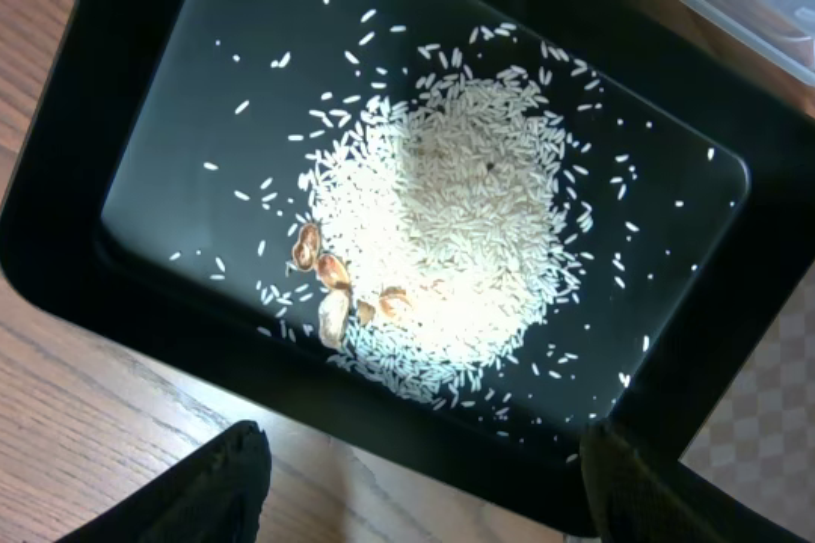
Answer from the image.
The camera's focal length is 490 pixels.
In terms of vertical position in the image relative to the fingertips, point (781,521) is further down.
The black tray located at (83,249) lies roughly 18 centimeters from the fingertips.
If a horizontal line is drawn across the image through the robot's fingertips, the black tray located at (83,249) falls above it.
